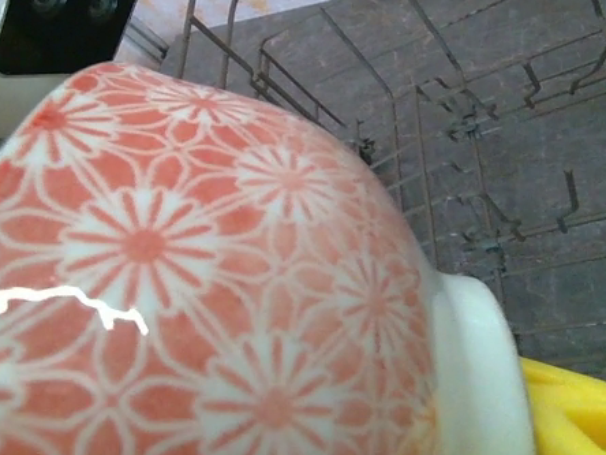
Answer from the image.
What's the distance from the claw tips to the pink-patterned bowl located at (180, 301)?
Around 43 millimeters, I'd say.
